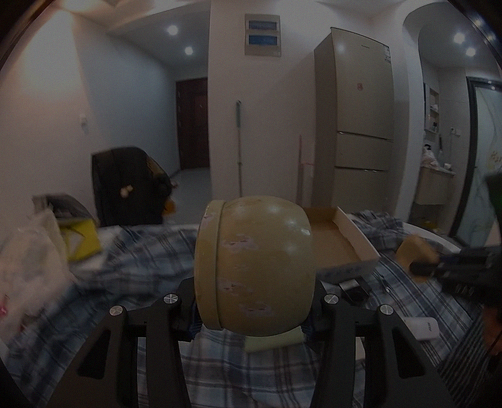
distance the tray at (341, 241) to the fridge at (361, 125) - 44.7 inches
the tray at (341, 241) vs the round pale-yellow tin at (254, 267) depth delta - 12.1 inches
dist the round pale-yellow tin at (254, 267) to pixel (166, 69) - 174.8 inches
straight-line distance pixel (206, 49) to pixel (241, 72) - 83.5 inches
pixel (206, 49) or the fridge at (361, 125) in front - the fridge at (361, 125)
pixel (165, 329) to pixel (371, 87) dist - 61.7 inches
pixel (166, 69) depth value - 113.9 inches
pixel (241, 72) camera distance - 53.5 inches
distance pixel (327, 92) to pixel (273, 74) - 20.2 inches
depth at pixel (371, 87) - 37.7 inches
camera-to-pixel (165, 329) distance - 2.2 inches
